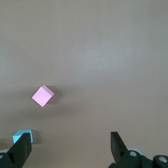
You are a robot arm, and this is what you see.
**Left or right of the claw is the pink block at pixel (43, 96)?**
Left.

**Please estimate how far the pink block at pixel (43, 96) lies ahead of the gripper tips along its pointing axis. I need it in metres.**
Around 0.385 metres.

